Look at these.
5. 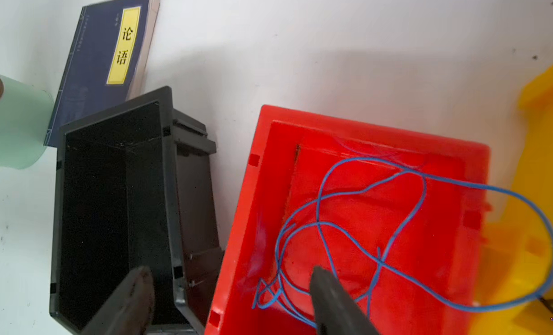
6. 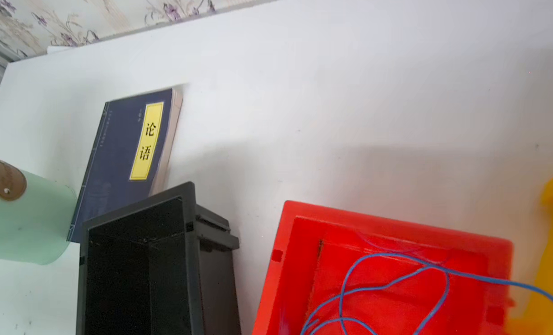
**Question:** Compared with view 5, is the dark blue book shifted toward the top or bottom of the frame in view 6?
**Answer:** Bottom.

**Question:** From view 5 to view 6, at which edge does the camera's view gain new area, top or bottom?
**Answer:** Top.

